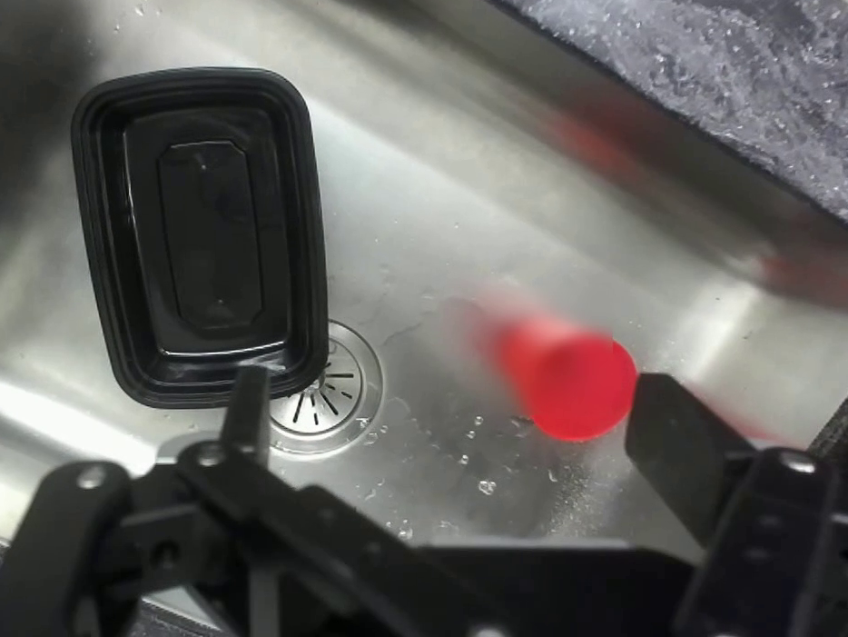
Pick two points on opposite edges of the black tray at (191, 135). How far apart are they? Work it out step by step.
True span ≈ 15.3 cm
Edge pixels: (88, 252), (321, 220)
Span in pixels = √((321 - 88)² + (252 - 220)²) = 235 px
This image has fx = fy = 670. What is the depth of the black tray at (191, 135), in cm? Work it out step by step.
Distance = focal length × true span / span in pixels = 670 × 15.3 / 235 = 43.6 cm
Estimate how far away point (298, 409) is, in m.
0.533
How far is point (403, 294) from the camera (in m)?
0.510
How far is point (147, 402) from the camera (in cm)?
45.9
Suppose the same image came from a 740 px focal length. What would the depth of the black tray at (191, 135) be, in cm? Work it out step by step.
Distance = focal length × true span / span in pixels = 740 × 15.3 / 235 = 48.2 cm
